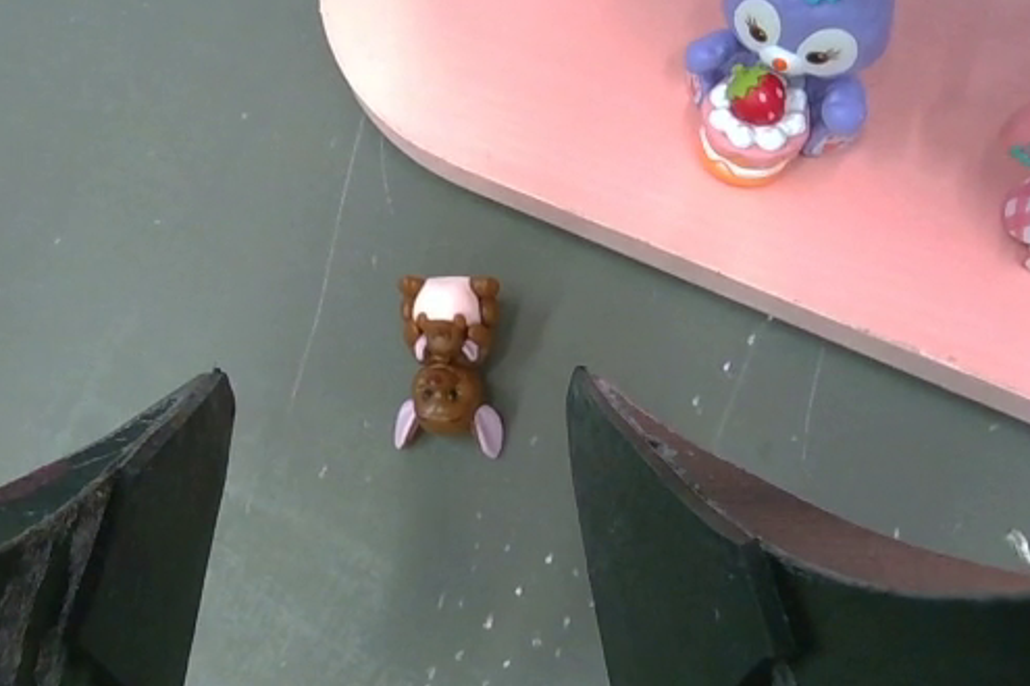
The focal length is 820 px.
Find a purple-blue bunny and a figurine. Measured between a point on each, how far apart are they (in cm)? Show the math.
Purple-blue bunny: at (806, 9), depth ≈ 17.7 cm
Figurine: at (450, 314), depth ≈ 22.6 cm
Offset in the image plane ≈ 10.3 cm
Depth offset = 22.6 - 17.7 = 4.9 cm
Straight-line distance = √(offset in the image plane² + depth offset²) = √(10.3² + 4.9²) = 11.4 cm
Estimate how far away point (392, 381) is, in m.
0.250
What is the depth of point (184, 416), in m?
0.118
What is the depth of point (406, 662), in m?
0.222
